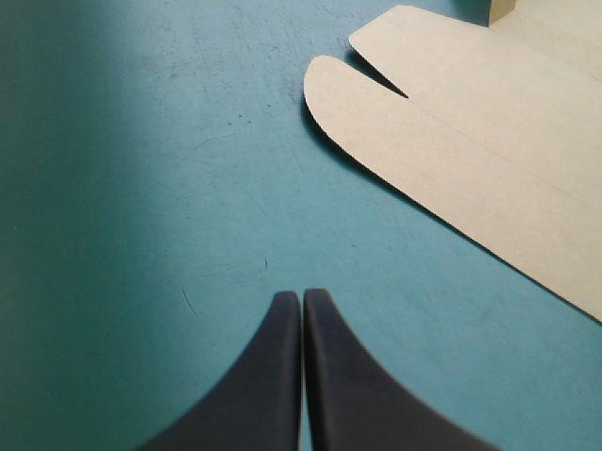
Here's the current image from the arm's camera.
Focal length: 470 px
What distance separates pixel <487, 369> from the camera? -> 282 millimetres, roughly.
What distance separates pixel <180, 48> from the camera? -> 445 millimetres, roughly.
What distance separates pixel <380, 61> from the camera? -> 473 millimetres, roughly.
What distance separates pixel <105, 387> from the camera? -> 252 millimetres, roughly.
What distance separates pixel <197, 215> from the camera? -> 326 millimetres, roughly.
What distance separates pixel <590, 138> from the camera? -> 429 millimetres, roughly.
